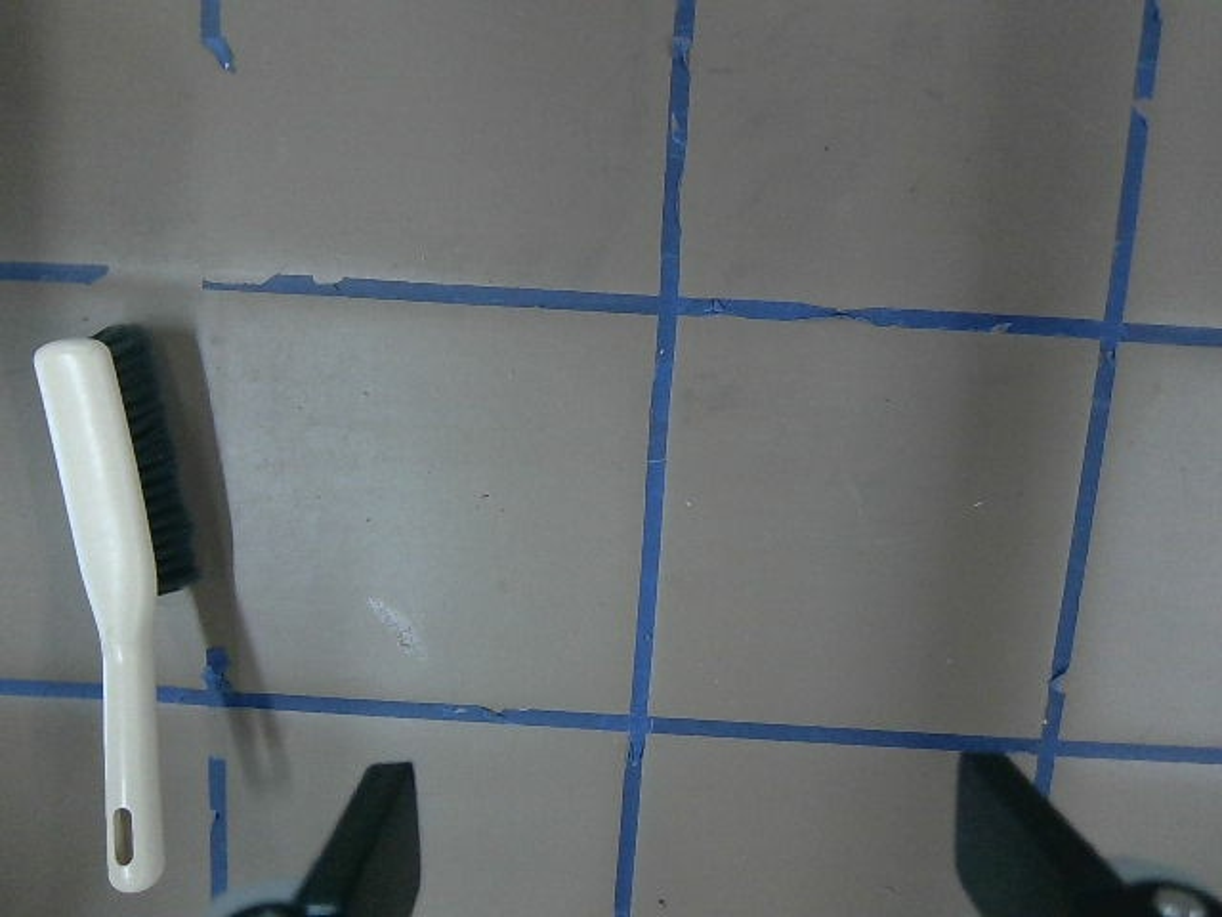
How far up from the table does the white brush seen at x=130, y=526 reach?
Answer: 82 mm
